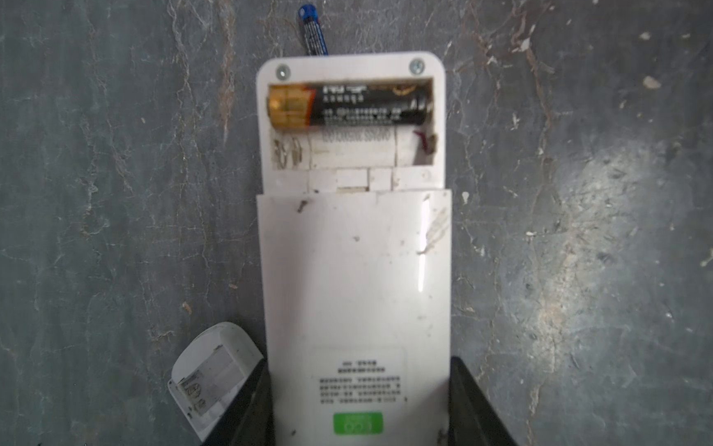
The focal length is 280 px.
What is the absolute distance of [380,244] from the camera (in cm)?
7.7

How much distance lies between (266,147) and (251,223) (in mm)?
104

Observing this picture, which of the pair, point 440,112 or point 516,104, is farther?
point 516,104

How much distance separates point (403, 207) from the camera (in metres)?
0.075

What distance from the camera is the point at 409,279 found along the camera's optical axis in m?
0.078

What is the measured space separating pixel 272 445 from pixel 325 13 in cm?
18.5

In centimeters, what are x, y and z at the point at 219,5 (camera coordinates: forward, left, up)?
(16.7, 8.3, 12.4)

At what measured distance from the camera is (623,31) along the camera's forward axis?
11.9cm

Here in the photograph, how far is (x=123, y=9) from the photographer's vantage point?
0.608 ft

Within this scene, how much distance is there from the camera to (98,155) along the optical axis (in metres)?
0.198

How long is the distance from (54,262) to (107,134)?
106mm

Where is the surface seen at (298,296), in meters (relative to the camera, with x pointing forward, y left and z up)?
(0.080, 0.017, -0.020)

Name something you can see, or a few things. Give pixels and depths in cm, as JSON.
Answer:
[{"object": "blue battery", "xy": [313, 31], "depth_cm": 14.8}, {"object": "white remote control", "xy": [353, 280], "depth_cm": 7.8}]

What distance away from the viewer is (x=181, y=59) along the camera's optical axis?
17.6 cm

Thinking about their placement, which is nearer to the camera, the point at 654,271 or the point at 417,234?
the point at 417,234

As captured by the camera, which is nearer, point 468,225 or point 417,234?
point 417,234

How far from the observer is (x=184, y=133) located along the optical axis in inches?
7.07

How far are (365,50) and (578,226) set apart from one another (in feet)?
0.442
